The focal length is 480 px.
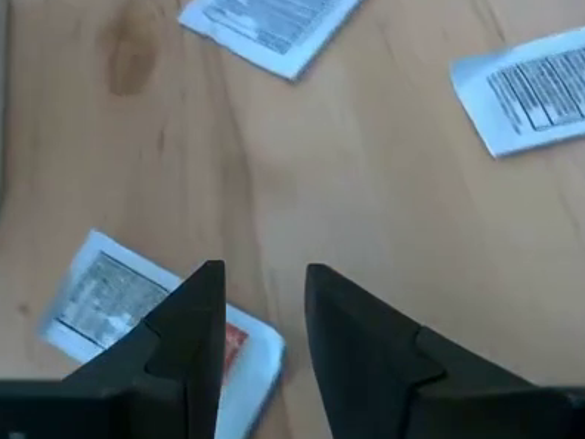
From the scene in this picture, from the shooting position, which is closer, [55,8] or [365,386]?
[365,386]

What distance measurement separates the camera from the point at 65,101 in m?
0.150

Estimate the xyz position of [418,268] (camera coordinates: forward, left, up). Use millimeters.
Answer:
(125, -31, -12)

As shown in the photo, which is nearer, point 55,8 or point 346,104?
point 346,104

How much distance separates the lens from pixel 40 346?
4.76 inches

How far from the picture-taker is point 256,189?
0.443ft

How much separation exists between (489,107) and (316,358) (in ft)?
0.289

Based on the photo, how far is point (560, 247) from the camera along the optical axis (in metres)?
0.126

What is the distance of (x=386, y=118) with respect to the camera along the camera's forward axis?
14.1 cm

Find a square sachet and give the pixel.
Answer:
[141,305]

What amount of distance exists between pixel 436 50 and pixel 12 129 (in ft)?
0.450

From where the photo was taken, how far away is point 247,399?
11.4 cm

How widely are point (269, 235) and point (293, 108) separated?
41mm

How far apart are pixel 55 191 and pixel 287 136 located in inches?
2.85

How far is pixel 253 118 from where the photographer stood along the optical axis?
14.4cm

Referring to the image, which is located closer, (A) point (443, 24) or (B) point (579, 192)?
(B) point (579, 192)

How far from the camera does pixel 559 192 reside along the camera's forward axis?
13.1 centimetres

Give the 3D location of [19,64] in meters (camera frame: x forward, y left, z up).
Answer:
(0.158, 0.097, 0.055)
